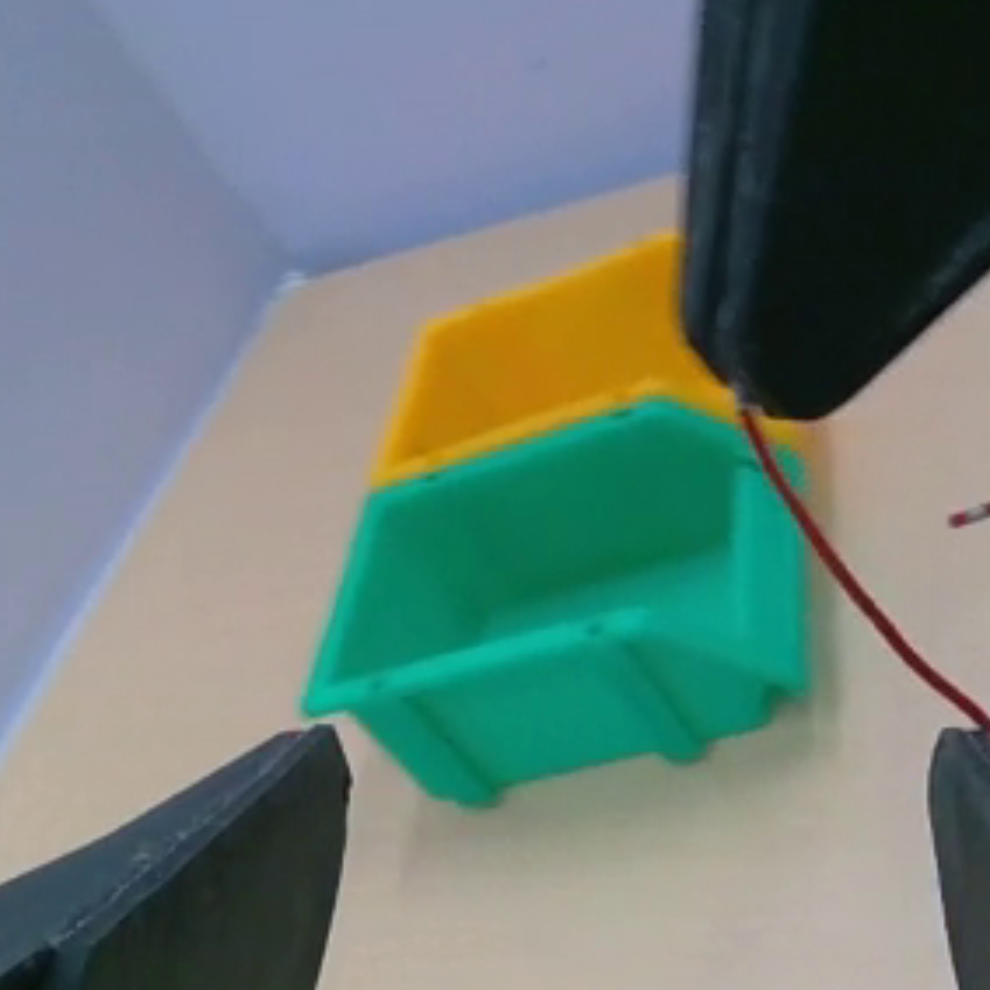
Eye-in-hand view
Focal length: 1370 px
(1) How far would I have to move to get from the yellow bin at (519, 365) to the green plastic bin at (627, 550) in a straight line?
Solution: 131 millimetres
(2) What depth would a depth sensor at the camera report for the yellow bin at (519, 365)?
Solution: 661 millimetres
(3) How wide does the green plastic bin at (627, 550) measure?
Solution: 132 millimetres
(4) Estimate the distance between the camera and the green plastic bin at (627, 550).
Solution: 587 millimetres
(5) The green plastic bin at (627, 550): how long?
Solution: 194 millimetres
